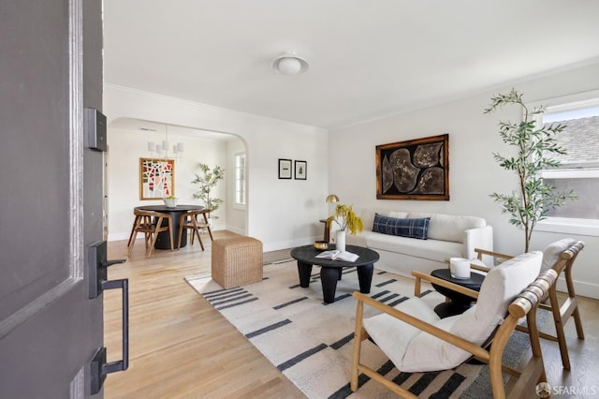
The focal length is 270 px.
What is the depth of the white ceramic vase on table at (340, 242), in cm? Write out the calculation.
Edge pixels: (340, 230), (340, 251)
True size ≈ 23.6 cm
Size in the image = 251 - 230 = 21 px
Distance = focal length * true size / size in the image = 270 * 23.6 / 21 = 303.4 cm
